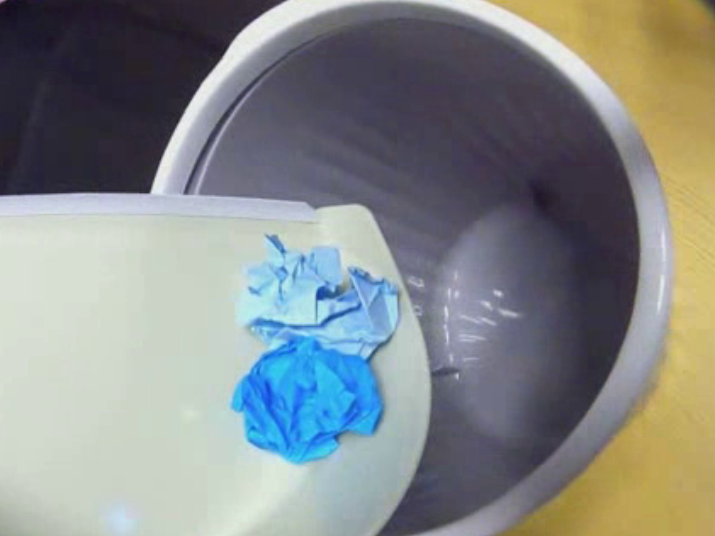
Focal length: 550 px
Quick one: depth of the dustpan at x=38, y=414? 14.1 centimetres
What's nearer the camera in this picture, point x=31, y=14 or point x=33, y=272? point x=33, y=272
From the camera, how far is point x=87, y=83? 49.3 centimetres
